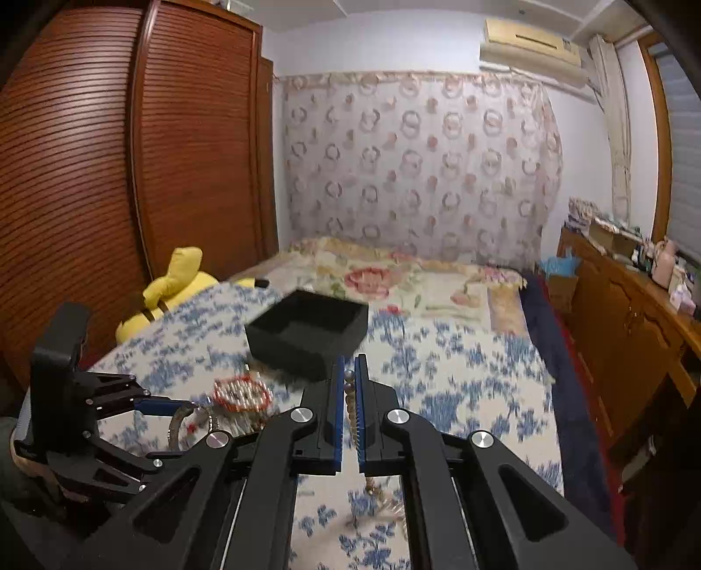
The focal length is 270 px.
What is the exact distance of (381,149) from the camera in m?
1.897

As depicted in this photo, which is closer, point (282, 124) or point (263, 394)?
point (263, 394)

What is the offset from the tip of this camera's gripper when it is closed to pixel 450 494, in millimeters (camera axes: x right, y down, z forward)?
(21, 7, -85)

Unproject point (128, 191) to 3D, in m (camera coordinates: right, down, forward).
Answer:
(-0.785, -0.370, 0.665)

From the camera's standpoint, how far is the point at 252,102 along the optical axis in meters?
1.084

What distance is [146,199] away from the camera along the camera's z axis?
724 millimetres

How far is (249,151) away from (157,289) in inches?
37.42

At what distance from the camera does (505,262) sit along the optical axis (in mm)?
1917

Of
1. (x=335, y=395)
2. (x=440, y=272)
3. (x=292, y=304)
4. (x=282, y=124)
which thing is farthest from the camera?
(x=282, y=124)

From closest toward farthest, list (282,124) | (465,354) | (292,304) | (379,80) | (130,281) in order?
(465,354), (292,304), (130,281), (379,80), (282,124)

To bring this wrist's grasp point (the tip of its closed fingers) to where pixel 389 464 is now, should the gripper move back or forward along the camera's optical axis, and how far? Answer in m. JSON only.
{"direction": "back", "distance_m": 0.066}

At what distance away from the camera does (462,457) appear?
0.204ft

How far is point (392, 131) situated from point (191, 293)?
1865 millimetres

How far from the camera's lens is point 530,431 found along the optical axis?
0.235 metres

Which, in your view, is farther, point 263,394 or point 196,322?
point 196,322

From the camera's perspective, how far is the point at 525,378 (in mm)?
312

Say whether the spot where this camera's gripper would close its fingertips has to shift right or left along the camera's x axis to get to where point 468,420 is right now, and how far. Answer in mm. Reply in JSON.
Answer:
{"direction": "right", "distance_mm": 137}

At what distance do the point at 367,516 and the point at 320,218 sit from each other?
2.339m

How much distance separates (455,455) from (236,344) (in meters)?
0.394

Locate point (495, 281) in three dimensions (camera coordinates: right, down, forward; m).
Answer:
(0.732, -0.071, 1.212)

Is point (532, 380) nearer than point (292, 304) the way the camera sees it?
Yes

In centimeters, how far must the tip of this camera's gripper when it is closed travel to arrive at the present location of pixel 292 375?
23.3

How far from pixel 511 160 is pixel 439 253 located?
3.237ft

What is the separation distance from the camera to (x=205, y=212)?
103.9cm

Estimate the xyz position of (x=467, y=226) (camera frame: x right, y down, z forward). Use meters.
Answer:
(0.936, -0.547, 1.938)

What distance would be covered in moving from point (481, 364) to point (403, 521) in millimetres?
250

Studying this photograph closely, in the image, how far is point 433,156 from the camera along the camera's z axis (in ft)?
5.894
